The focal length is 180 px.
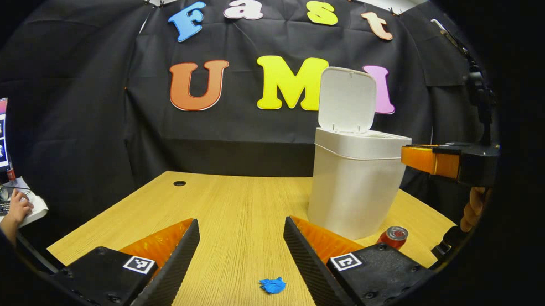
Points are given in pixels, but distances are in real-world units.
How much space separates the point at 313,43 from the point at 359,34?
1.189ft

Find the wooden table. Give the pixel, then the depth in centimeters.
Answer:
[223,205], 49.2 centimeters

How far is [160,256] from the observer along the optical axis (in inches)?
2.78

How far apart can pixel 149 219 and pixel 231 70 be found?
2.367ft

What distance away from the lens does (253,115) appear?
71.7cm

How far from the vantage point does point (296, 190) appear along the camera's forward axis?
0.633 meters

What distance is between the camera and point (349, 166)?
29.2 cm

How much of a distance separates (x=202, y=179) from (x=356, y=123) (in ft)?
1.970

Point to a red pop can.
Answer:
(393,236)

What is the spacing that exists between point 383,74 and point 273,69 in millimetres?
602

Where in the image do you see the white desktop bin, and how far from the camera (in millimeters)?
(354, 188), 295 millimeters

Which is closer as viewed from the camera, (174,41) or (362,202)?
(362,202)

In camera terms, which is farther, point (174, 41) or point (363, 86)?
point (174, 41)

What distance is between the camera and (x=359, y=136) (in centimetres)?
27.3

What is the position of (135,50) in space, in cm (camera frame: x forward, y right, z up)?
(55.0, -67.2, 61.1)

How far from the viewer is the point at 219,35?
2.168 feet

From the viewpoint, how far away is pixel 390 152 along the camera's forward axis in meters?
0.278

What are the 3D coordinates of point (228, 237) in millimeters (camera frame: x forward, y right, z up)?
(349, -91, -220)

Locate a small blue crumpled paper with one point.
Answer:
(273, 285)

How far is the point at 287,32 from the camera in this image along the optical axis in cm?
68.7

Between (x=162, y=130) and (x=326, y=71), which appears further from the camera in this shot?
(x=162, y=130)
